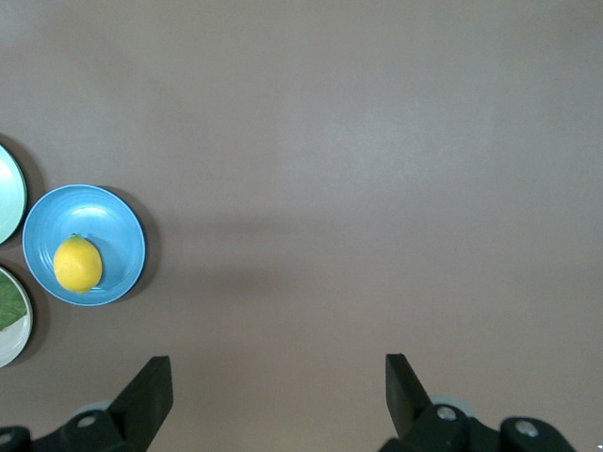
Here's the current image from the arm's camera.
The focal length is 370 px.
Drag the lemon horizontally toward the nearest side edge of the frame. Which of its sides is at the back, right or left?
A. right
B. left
A
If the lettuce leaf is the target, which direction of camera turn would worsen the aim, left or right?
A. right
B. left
A
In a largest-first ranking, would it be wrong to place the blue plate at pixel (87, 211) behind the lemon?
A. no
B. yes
B
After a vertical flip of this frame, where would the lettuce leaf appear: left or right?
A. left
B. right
A
